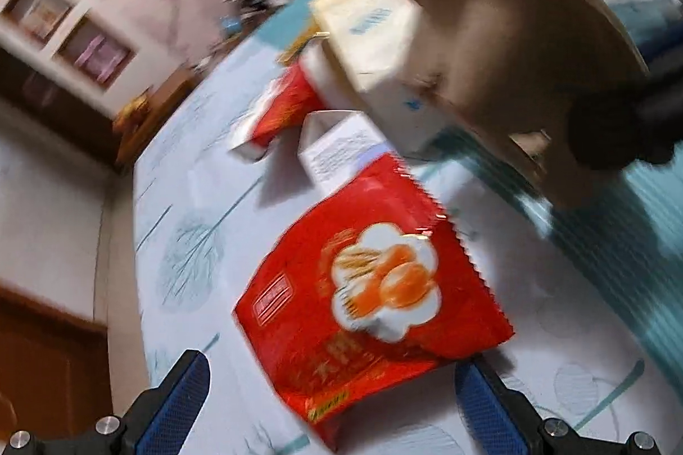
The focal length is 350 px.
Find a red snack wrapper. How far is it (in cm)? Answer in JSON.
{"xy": [368, 294], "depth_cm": 11.1}
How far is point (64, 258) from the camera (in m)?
1.885
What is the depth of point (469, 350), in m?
0.101
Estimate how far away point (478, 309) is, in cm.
9.9
